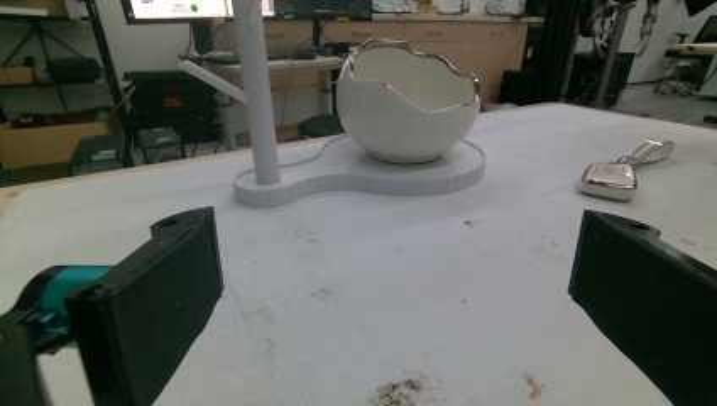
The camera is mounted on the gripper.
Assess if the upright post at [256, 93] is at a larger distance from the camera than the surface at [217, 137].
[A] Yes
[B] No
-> [B] No
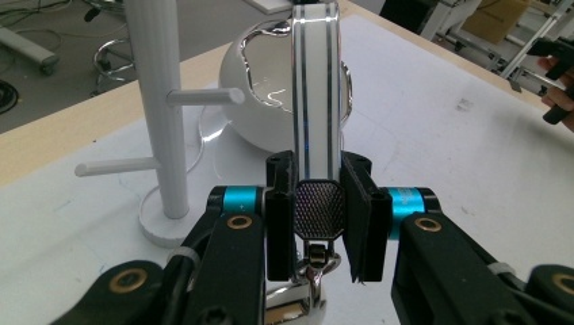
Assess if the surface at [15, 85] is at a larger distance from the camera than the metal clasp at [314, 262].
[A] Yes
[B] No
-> [A] Yes
